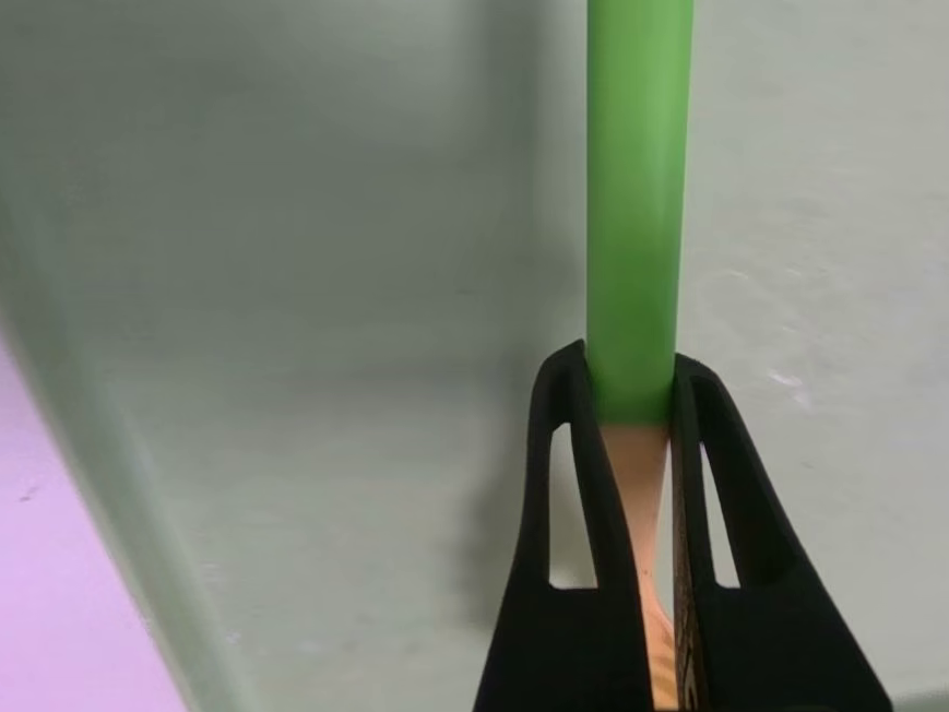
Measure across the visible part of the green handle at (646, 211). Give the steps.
Actual size ~ 1.6 cm
Edge pixels: (588, 211), (682, 211)
Size in the image = 682 - 588 = 94 px
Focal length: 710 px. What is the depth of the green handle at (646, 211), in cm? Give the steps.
Depth = focal length * actual size / size in the image = 710 * 1.6 / 94 = 12.1 cm
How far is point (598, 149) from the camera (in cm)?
11.7
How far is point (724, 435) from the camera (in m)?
0.125
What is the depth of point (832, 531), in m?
0.182
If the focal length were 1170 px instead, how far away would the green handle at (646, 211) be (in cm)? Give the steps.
Depth = focal length * actual size / size in the image = 1170 * 1.6 / 94 = 19.9 cm
